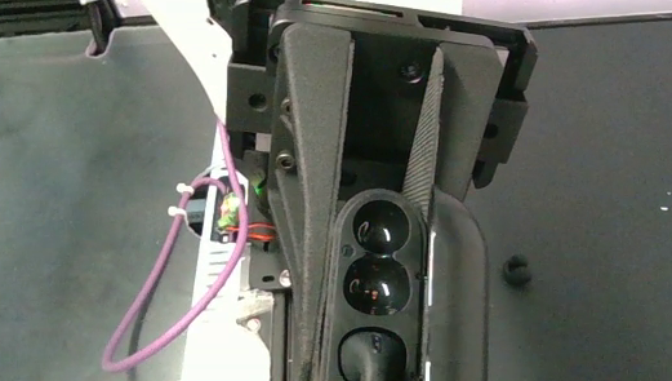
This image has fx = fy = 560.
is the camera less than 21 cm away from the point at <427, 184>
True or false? true
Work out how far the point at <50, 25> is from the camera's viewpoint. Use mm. 745 mm
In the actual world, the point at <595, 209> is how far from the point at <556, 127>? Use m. 0.107 m
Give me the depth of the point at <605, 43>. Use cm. 65.3 cm
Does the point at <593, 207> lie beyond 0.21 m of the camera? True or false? true
